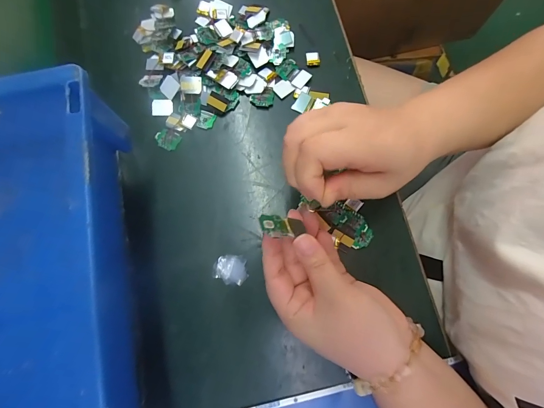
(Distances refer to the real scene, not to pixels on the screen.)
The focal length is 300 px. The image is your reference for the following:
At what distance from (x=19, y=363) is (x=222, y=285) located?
0.500 feet

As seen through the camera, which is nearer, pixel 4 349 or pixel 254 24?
pixel 4 349

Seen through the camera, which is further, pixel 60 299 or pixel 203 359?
pixel 203 359

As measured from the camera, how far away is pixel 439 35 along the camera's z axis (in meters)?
0.591

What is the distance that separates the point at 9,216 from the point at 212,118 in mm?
196

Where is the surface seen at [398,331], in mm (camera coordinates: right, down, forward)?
(93, 93, 218)

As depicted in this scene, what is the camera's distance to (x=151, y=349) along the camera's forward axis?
0.274m

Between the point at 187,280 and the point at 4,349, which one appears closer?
the point at 4,349

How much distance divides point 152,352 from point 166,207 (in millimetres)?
137

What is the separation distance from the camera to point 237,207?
1.005ft

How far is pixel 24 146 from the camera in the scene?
0.790 feet

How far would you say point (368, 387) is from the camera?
213 mm

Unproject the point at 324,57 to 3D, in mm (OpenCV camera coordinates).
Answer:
(60, -167, 338)

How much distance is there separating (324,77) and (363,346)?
0.888ft

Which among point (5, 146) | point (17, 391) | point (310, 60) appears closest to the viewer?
point (17, 391)

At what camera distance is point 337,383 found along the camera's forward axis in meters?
0.265

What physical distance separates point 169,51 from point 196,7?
71 mm

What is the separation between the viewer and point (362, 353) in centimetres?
20.7

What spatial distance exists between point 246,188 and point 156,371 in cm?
19.0

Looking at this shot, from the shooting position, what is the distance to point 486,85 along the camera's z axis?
0.256m

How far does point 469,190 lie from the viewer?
10.87 inches

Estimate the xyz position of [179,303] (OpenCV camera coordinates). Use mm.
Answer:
(-88, 94, 281)

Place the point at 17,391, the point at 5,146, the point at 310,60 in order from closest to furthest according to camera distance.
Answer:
the point at 17,391 → the point at 5,146 → the point at 310,60
